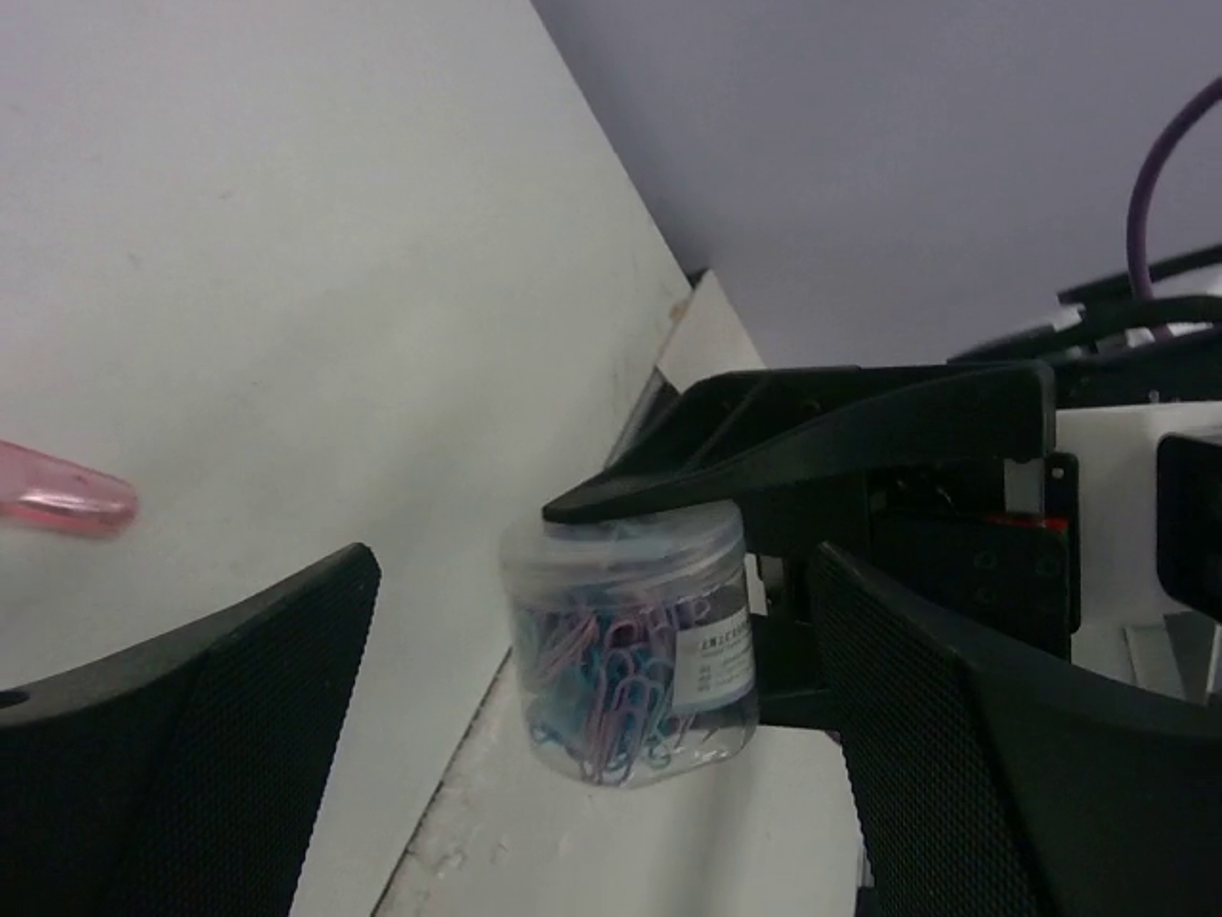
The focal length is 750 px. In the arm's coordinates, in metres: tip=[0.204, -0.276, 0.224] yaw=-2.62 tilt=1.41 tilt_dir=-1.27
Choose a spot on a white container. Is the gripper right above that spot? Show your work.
White container: pixel (631, 616)
Where the gripper would land: (527, 599)
Gap right in the picture ≈ 0.012 m
Gap up in the picture ≈ -0.003 m
Picture right, in the arm's axes = (cos(yaw), sin(yaw)) = (cos(-2.62), sin(-2.62)) = (-0.867, -0.498)
Picture up, in the arm's axes = (-sin(yaw), cos(yaw)) = (0.498, -0.867)
Move = gap right × picture right + gap up × picture up = 0.012 × (-0.867, -0.498) + (-0.003) × (0.498, -0.867) = (-0.012, -0.003) m
Target = tip + move = (0.204, -0.276) + (-0.012, -0.003) = (0.192, -0.279) m
Distance to move = √((-0.012)² + (-0.003)²) = 0.012 m
Lined up (within 0.02 m)? 0.012 < 0.02, so yes
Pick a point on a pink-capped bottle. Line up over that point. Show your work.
Pink-capped bottle: pixel (48, 491)
Where the gripper would land: (527, 599)
Gap right in the picture ≈ -0.042 m
Gap up in the picture ≈ 0.063 m
Picture right, in the arm's axes = (cos(yaw), sin(yaw)) = (cos(-2.62), sin(-2.62)) = (-0.867, -0.498)
Picture up, in the arm's axes = (-sin(yaw), cos(yaw)) = (0.498, -0.867)
Move = gap right × picture right + gap up × picture up = -0.042 × (-0.867, -0.498) + 0.063 × (0.498, -0.867) = (0.068, -0.034) m
Target = tip + move = (0.204, -0.276) + (0.068, -0.034) = (0.272, -0.310) m
Distance to move = √(0.068² + (-0.034)²) = 0.076 m
Lined up to begin with (within 0.02 m)? 0.076 ≥ 0.02, so no
